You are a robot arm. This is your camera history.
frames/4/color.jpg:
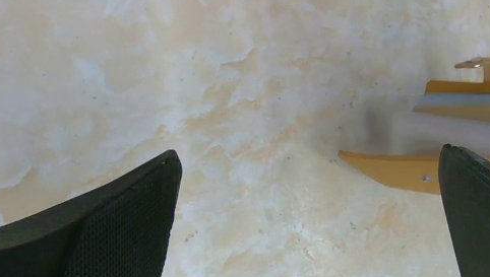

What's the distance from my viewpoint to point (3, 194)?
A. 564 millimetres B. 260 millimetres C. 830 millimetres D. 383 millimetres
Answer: B
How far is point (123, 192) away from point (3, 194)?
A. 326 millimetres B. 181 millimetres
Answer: B
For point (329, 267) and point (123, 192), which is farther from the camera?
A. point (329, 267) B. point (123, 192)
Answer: A
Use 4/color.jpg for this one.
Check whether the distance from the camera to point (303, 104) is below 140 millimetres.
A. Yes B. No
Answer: B
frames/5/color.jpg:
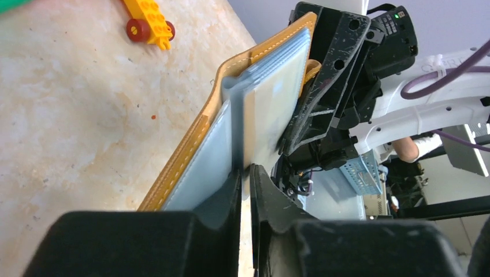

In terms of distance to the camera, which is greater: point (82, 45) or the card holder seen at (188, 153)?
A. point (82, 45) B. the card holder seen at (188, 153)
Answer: A
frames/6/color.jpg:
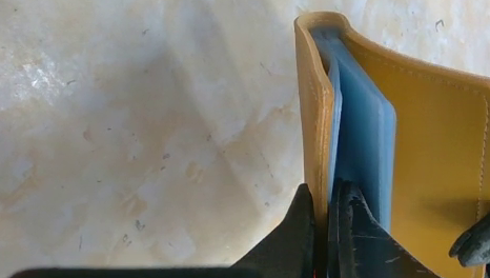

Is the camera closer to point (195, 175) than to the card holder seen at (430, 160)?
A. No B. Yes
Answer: A
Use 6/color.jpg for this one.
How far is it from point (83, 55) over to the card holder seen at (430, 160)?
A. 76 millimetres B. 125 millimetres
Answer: B
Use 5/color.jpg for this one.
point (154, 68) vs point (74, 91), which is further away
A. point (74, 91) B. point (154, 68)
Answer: B
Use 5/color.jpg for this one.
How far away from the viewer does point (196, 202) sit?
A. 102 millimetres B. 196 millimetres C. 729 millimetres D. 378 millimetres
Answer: A
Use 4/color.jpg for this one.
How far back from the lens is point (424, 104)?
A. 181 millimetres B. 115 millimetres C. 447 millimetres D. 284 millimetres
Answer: D
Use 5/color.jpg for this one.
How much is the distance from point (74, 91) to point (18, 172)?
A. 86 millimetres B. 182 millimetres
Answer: A
